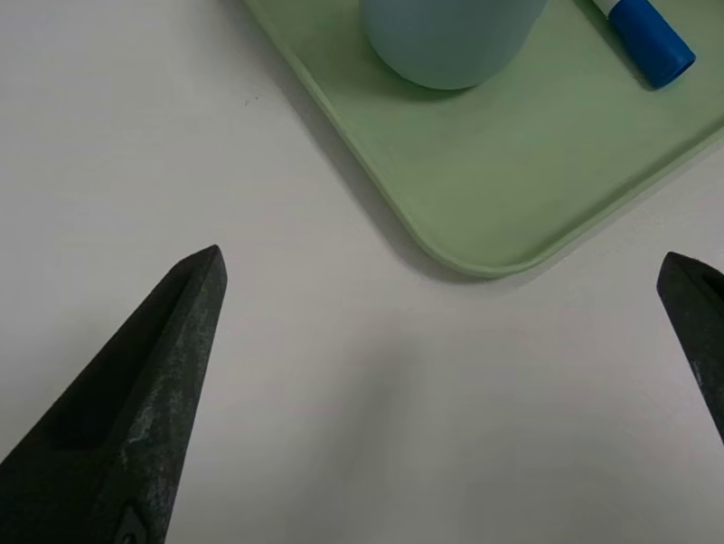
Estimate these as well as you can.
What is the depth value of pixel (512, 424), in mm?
204 mm

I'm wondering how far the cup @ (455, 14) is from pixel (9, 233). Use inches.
6.9 in

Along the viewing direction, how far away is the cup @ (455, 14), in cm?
18.8 cm

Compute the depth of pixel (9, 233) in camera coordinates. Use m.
0.220 m

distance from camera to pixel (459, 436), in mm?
203 mm

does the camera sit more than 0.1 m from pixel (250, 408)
yes

